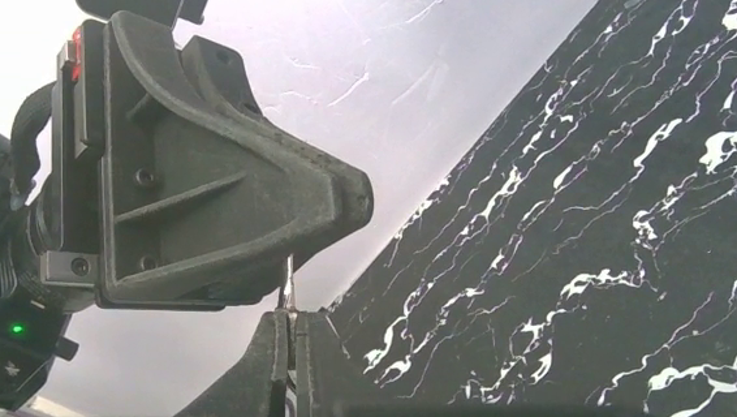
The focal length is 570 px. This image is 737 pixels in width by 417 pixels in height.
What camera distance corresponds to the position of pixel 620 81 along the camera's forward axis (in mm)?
592

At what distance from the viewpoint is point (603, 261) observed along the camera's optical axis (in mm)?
482

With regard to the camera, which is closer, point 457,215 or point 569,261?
point 569,261

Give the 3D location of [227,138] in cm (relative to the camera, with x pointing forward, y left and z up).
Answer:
(15.9, 4.0, 2.0)

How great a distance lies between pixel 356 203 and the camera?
0.456 feet

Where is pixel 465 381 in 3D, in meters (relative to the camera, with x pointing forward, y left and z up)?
(0.502, -0.085, -0.153)

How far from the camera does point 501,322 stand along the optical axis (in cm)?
51.4

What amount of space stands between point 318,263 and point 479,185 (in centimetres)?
23.2

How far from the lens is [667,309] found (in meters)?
0.42

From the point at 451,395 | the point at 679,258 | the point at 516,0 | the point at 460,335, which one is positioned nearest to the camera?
the point at 679,258

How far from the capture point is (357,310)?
0.67 meters

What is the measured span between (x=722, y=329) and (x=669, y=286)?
0.05 meters

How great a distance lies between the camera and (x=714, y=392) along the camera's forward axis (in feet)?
1.22

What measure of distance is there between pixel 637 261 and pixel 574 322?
0.07m

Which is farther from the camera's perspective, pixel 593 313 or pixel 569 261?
pixel 569 261

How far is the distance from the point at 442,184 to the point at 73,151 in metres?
0.55

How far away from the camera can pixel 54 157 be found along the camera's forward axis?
18.2 cm
